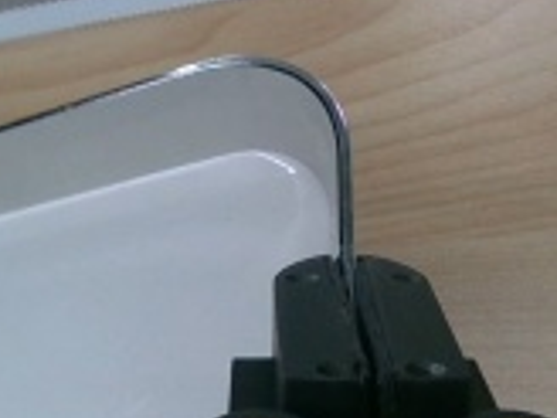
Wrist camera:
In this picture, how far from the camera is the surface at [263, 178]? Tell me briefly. Roughly 6.5 inches.
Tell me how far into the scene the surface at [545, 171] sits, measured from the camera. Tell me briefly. Estimated at 6.5 inches.
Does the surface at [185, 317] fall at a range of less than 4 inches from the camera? no
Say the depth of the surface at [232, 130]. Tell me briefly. 6.6 inches from the camera.
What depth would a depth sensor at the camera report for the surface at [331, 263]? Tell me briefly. Around 4.3 inches.
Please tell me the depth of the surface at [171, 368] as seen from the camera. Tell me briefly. Roughly 5.7 inches.
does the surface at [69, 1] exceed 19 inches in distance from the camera no
